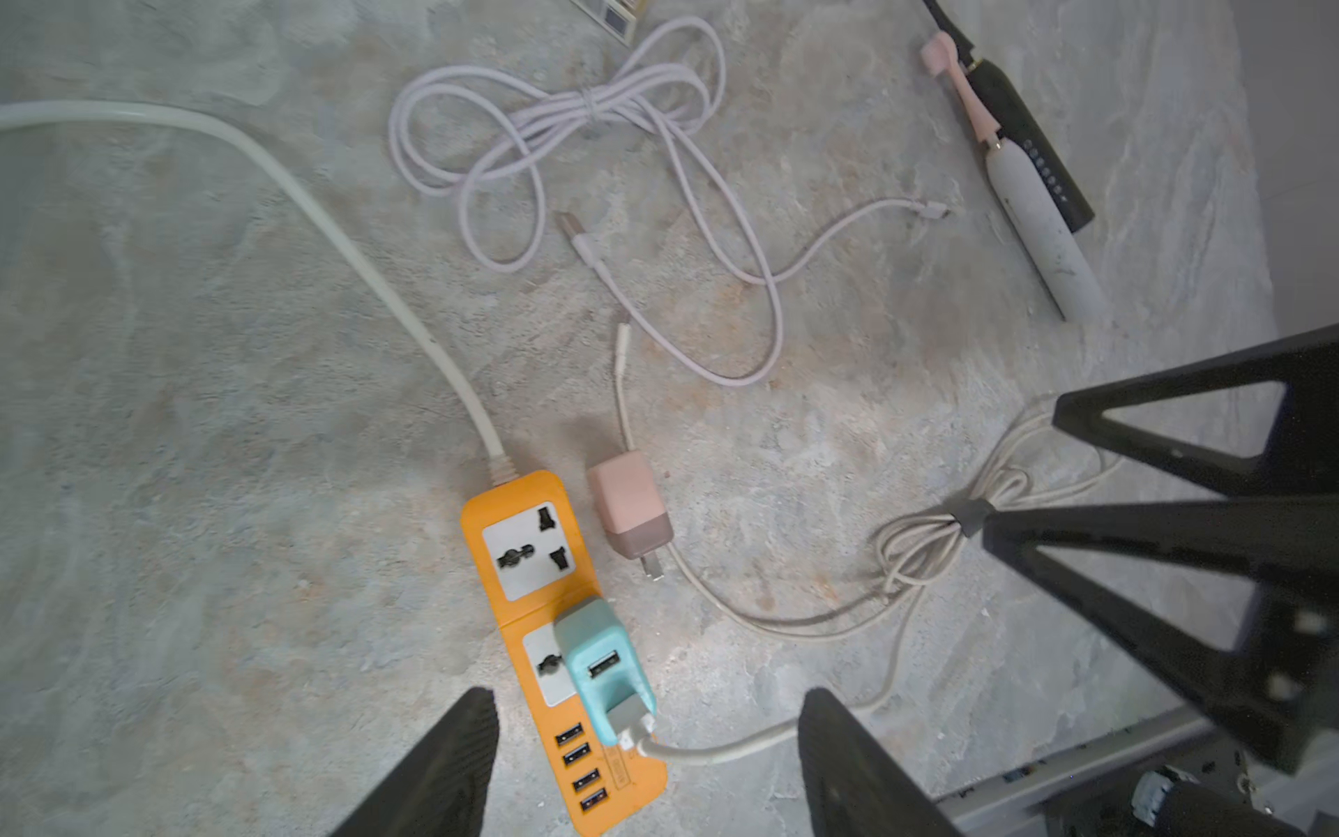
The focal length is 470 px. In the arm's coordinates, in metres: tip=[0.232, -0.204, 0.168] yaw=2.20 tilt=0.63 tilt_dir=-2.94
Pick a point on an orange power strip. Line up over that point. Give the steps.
Orange power strip: pixel (523, 536)
Where the gripper would land: (572, 583)
Gap right in the picture ≈ -0.022 m
Gap up in the picture ≈ 0.021 m
Picture right, in the arm's axes = (cos(yaw), sin(yaw)) = (cos(2.20), sin(2.20)) = (-0.589, 0.808)
Picture up, in the arm's axes = (-sin(yaw), cos(yaw)) = (-0.808, -0.589)
Move = gap right × picture right + gap up × picture up = -0.022 × (-0.589, 0.808) + 0.021 × (-0.808, -0.589) = (-0.004, -0.030) m
Target = tip + move = (0.232, -0.204) + (-0.004, -0.030) = (0.228, -0.234) m
Distance to move = √((-0.004)² + (-0.030)²) = 0.030 m
Lined up before moving (within 0.02 m)? 0.030 ≥ 0.02, so no
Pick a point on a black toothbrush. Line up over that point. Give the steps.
Black toothbrush: pixel (987, 79)
Where the gripper would land: (572, 583)
Gap right in the picture ≈ 0.285 m
Gap up in the picture ≈ 0.305 m
Picture right, in the arm's axes = (cos(yaw), sin(yaw)) = (cos(2.20), sin(2.20)) = (-0.589, 0.808)
Picture up, in the arm's axes = (-sin(yaw), cos(yaw)) = (-0.808, -0.589)
Move = gap right × picture right + gap up × picture up = 0.285 × (-0.589, 0.808) + 0.305 × (-0.808, -0.589) = (-0.414, 0.051) m
Target = tip + move = (0.232, -0.204) + (-0.414, 0.051) = (-0.182, -0.153) m
Distance to move = √((-0.414)² + 0.051²) = 0.417 m
Lined up before moving (within 0.02 m)? 0.417 ≥ 0.02, so no
